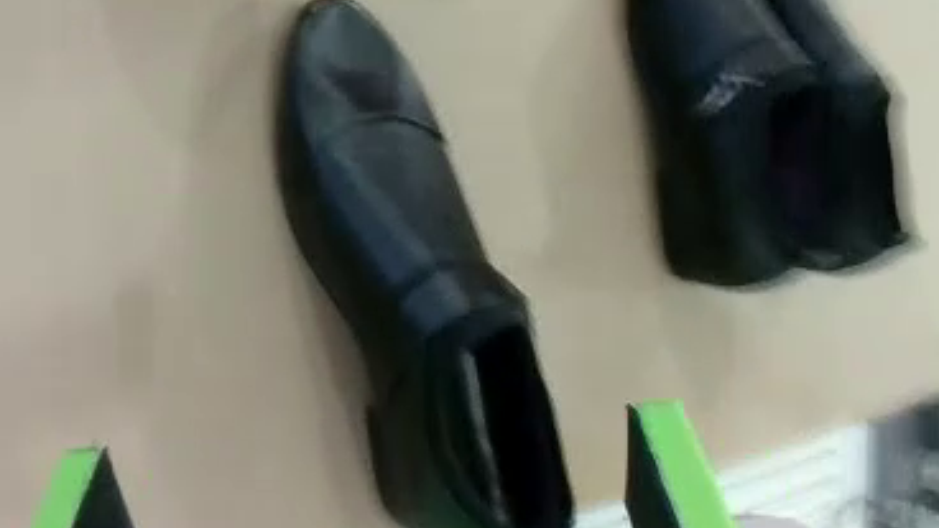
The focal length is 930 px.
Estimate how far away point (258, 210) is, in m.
0.44
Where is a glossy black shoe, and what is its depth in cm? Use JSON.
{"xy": [463, 422], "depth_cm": 37.8}
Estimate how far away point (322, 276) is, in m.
0.43
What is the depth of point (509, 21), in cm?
51.4
